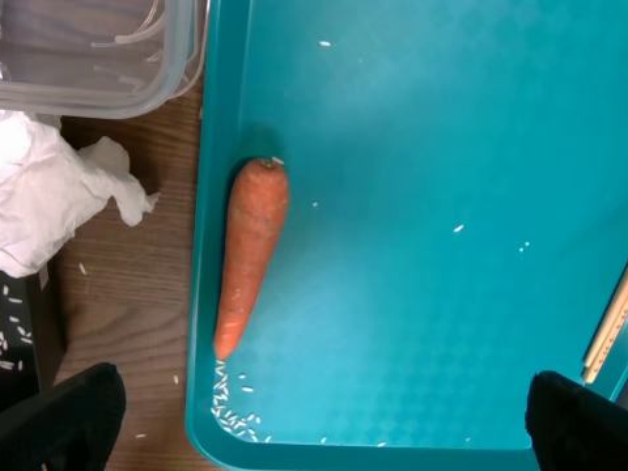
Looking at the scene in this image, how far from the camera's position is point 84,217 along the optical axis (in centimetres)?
18.3

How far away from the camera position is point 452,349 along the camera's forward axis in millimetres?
288

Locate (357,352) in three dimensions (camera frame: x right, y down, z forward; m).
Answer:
(0.029, 0.078, 0.283)

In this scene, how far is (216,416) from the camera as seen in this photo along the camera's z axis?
0.295 meters

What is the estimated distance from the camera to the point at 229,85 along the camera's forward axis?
0.210 meters

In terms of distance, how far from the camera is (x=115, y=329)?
267mm

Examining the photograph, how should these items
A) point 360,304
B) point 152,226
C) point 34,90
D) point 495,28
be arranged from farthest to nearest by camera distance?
point 360,304 → point 152,226 → point 495,28 → point 34,90

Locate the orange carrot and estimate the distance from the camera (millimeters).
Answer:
[250, 249], 222 millimeters

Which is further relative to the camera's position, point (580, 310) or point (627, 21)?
point (580, 310)

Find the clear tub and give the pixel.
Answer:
(79, 59)

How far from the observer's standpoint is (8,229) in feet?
0.578

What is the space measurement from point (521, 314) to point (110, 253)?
26.2 centimetres

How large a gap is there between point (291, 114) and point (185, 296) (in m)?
0.127

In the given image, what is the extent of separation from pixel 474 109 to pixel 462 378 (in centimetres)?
18.6

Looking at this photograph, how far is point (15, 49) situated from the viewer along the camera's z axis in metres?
0.196

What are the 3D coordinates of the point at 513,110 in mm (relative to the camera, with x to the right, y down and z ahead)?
(108, -68, 227)

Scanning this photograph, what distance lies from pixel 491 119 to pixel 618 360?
20.6 cm

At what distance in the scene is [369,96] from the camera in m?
0.219

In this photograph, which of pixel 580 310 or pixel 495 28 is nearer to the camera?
pixel 495 28
